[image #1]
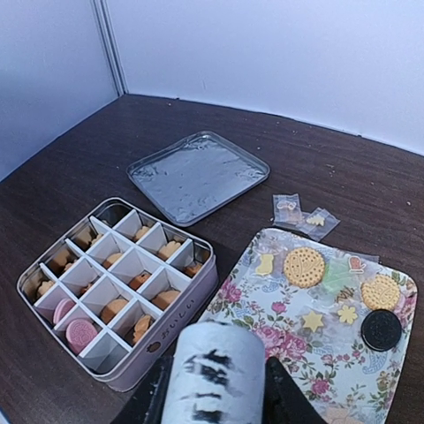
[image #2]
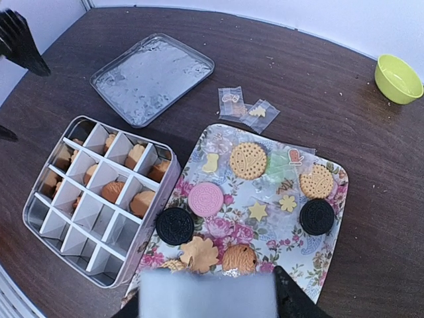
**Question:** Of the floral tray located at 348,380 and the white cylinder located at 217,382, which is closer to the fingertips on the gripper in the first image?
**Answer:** the white cylinder

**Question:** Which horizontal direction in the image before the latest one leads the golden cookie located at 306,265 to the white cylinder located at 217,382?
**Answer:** left

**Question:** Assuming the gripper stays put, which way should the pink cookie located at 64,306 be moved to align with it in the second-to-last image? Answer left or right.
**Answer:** right

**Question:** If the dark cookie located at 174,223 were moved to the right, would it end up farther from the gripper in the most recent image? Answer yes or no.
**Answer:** no

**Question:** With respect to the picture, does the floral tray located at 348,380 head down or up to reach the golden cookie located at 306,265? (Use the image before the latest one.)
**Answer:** up

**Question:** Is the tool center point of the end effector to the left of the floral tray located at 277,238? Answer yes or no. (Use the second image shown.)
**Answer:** yes

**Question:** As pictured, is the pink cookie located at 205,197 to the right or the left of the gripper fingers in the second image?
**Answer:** left

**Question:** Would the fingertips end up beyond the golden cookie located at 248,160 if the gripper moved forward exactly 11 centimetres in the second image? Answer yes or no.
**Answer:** no

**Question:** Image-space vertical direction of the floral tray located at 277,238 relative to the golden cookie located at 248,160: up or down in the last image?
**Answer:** down

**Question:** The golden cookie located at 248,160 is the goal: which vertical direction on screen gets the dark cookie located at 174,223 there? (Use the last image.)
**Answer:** up

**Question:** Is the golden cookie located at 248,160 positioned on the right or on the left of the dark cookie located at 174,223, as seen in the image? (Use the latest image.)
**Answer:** right

